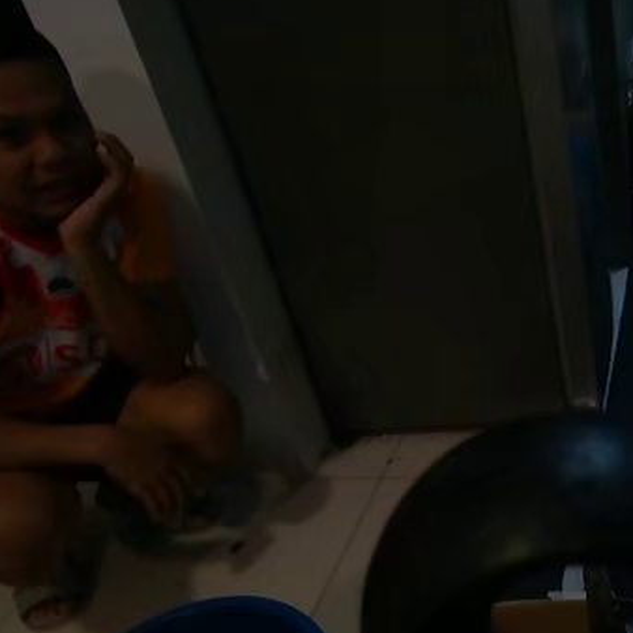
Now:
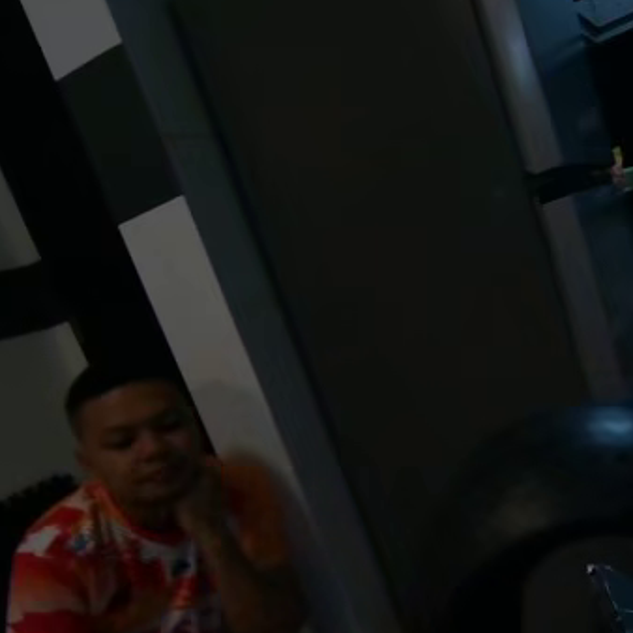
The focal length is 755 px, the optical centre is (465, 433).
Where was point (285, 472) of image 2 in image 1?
[175, 175]
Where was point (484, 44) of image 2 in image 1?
out of view
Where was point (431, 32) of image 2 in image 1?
out of view
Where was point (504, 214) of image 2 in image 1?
out of view
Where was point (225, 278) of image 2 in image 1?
out of view
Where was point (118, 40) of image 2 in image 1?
out of view
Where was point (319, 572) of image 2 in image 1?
[215, 291]
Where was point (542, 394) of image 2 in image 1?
[470, 104]
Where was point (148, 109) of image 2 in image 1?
out of view
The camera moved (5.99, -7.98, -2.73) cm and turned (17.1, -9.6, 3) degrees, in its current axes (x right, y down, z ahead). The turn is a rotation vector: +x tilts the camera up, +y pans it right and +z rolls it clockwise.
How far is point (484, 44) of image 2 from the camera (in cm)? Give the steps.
Same point in image 1: out of view, so can't triangulate
Depth ≈ 104.0 cm
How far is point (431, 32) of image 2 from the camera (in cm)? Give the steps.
Same point in image 1: out of view, so can't triangulate
Depth ≈ 106.0 cm
